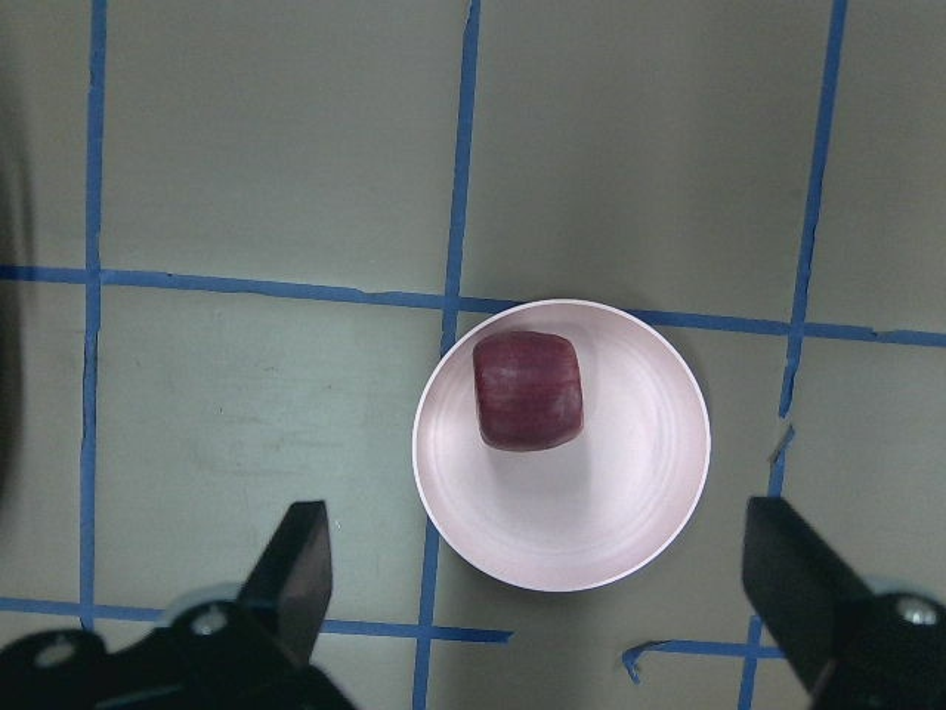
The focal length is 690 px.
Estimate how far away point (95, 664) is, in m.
0.094
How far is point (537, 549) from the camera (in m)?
0.476
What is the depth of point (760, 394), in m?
0.477
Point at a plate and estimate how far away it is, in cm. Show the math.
Location: (572, 516)
Endpoints: (413, 445), (710, 445)
Size in the image = 710 - 413 = 297 px
Physical size ~ 19.4 cm
Distance from the camera = focal length * physical size / size in the image = 690 * 19.4 / 297 = 45.1 cm
